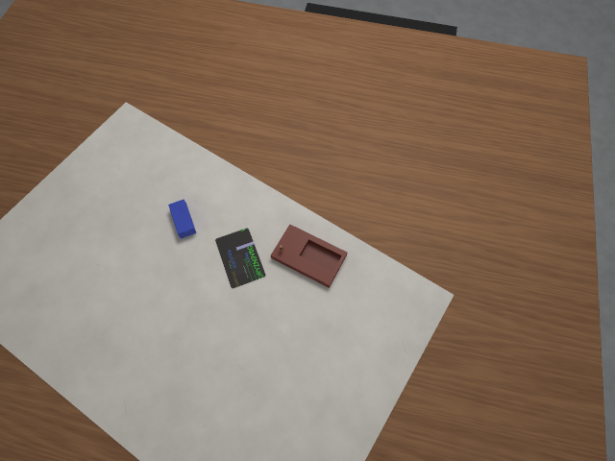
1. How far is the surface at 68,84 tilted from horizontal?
approx. 0 degrees
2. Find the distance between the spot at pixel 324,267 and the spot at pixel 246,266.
approx. 12 centimetres
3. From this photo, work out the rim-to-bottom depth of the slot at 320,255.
approx. 1 centimetre
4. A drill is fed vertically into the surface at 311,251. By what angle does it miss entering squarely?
approx. 1 degree
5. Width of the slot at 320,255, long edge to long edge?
approx. 3 centimetres
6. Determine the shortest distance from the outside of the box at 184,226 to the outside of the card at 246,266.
approx. 3 centimetres
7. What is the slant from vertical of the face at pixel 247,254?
approx. 90 degrees
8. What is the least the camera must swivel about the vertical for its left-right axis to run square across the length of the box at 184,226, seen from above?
approx. 23 degrees
